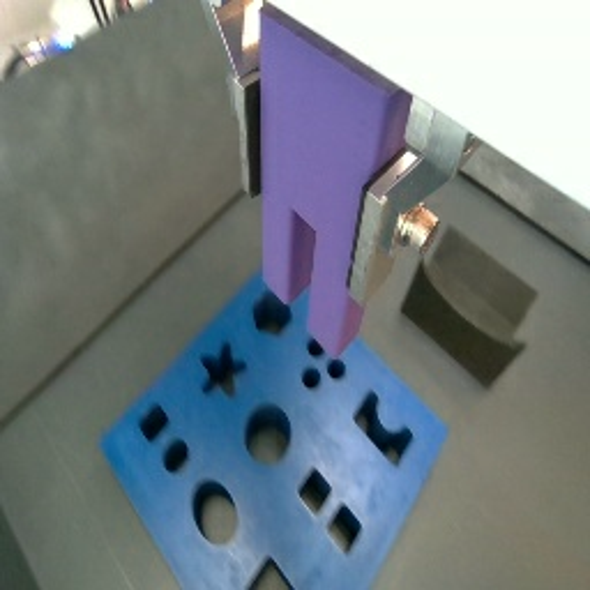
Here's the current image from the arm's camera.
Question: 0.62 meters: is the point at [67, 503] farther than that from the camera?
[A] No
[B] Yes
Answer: [A]

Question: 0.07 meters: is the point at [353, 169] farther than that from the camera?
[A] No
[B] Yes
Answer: [B]

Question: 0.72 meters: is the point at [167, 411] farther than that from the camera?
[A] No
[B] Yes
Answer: [A]

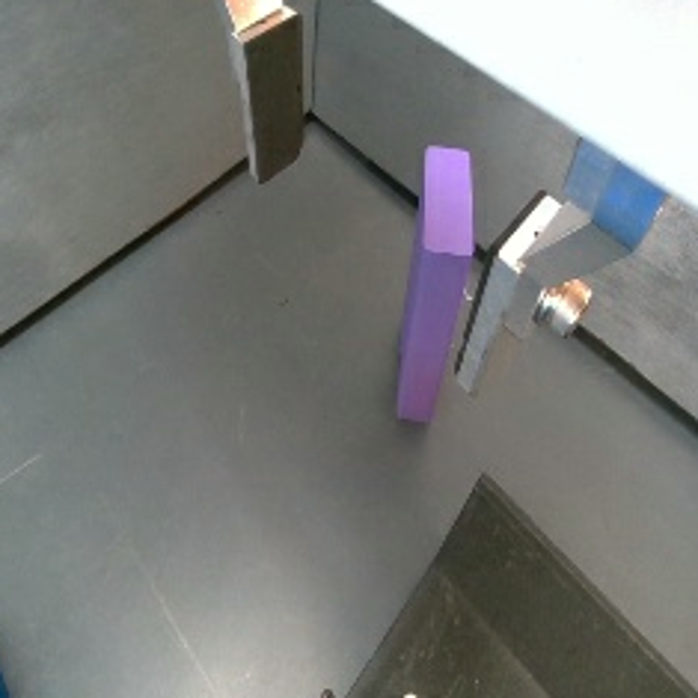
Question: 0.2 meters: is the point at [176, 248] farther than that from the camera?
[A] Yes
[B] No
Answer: [A]

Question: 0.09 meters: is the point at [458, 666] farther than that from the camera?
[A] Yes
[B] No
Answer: [A]

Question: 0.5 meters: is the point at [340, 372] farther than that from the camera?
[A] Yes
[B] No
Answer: [B]

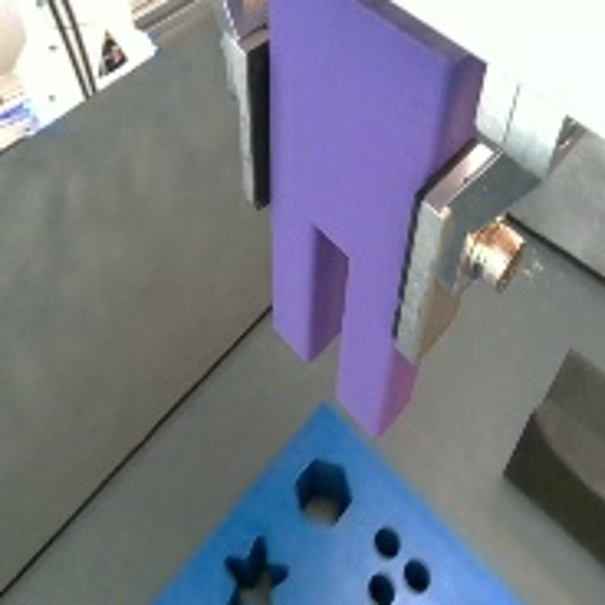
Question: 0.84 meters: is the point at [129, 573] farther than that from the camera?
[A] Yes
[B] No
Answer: [B]

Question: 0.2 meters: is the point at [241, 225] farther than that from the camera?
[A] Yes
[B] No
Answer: [A]

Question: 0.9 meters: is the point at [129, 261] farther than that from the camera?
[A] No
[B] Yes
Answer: [A]

